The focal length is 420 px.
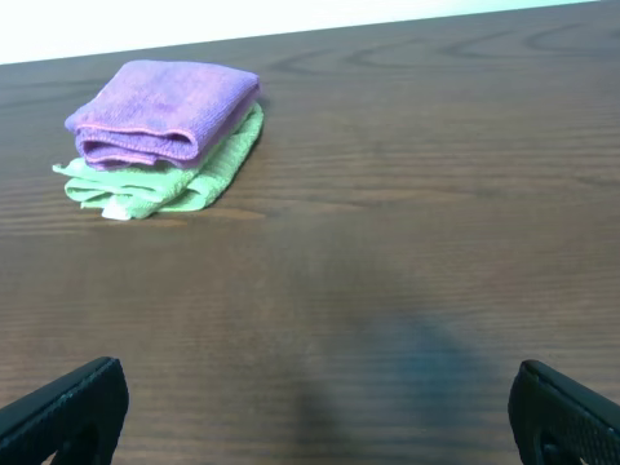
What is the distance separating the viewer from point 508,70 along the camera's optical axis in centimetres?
43.6

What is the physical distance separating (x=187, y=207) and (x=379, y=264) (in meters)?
0.156

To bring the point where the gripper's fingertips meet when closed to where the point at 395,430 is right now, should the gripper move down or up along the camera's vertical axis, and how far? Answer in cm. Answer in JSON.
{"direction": "down", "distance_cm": 6.4}

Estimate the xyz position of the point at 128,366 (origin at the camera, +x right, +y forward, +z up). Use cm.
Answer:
(-10.5, 24.3, -7.7)

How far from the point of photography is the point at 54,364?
248 mm

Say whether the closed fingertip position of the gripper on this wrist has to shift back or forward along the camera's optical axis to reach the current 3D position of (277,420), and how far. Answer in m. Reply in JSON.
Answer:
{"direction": "forward", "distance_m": 0.119}

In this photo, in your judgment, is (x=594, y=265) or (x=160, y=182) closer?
(x=594, y=265)

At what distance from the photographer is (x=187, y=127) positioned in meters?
0.292

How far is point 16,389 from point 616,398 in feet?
1.061

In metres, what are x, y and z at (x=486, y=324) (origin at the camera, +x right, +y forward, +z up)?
(0.101, 0.239, -0.053)

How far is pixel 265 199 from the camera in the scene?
33.2 cm

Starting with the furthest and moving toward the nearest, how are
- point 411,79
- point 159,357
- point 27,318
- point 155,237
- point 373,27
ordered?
point 373,27 → point 411,79 → point 155,237 → point 27,318 → point 159,357

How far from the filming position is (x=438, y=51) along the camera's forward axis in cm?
48.1

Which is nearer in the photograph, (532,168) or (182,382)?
(182,382)

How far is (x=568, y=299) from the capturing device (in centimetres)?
24.5

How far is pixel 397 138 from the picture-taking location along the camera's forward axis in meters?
0.371

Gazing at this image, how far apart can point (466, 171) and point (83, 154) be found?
29.0cm

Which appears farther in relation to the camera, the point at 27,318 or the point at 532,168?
the point at 532,168

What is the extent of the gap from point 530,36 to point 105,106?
0.466 metres

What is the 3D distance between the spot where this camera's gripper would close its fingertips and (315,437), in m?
0.130

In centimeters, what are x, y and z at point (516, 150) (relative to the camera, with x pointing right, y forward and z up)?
(17.1, 34.5, 6.8)

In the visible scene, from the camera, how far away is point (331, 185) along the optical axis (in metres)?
0.335

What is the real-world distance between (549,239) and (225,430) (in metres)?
0.234

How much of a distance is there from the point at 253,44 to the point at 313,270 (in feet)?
1.252

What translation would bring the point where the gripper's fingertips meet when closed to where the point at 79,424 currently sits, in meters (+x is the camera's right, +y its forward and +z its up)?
(-0.043, -0.017, -0.002)

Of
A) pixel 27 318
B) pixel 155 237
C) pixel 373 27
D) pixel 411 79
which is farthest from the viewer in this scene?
pixel 373 27

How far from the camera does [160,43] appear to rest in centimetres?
57.4
